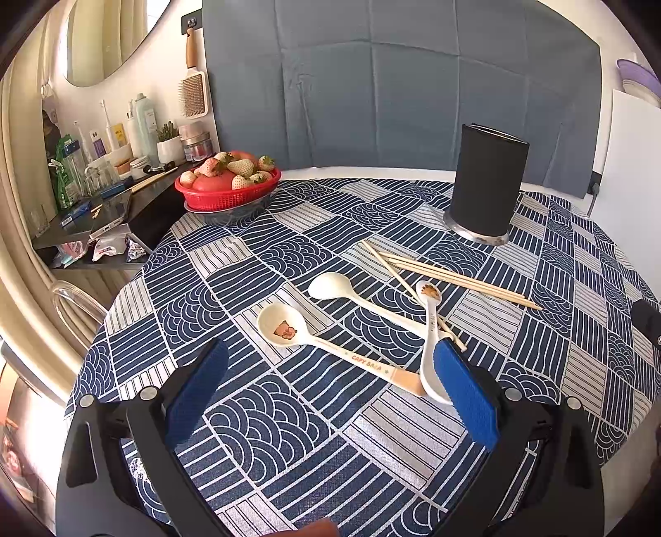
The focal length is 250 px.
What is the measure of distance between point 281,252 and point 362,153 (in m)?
0.369

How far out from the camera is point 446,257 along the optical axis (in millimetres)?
305

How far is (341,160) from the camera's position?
0.567 meters

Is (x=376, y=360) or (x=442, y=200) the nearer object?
(x=376, y=360)

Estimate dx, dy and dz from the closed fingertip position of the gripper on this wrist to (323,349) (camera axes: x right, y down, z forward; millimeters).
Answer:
(-4, 31, 69)

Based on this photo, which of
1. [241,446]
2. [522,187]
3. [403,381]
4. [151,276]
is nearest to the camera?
[241,446]

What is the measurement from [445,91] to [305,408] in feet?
2.081

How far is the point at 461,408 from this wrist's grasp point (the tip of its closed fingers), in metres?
0.076

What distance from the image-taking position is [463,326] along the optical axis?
219 mm

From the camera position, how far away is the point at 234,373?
7.44 inches

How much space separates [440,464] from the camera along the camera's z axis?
125mm

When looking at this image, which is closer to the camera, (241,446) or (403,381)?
(241,446)

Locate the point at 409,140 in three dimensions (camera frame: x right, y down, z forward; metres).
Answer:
(0.187, -0.300, 0.522)

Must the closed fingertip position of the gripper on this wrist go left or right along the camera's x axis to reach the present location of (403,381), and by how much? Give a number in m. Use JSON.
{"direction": "right", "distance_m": 0.057}

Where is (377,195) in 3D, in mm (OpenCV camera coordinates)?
(90, -136, 455)

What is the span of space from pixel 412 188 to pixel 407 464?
46.8 cm

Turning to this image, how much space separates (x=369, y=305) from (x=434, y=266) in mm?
110

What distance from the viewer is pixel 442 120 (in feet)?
1.567

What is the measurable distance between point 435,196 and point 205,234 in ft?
1.372

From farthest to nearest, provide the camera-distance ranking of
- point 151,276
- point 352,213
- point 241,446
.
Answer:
point 352,213 > point 151,276 > point 241,446

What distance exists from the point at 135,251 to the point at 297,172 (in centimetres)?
41.7

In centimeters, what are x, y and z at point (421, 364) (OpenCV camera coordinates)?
(7.0, 7.2, 17.5)

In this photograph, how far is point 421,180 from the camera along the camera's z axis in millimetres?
520

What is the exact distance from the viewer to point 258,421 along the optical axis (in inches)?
6.24

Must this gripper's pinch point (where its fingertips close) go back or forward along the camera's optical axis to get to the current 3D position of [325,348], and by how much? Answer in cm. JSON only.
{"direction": "forward", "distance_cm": 6.8}

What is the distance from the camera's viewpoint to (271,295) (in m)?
0.263
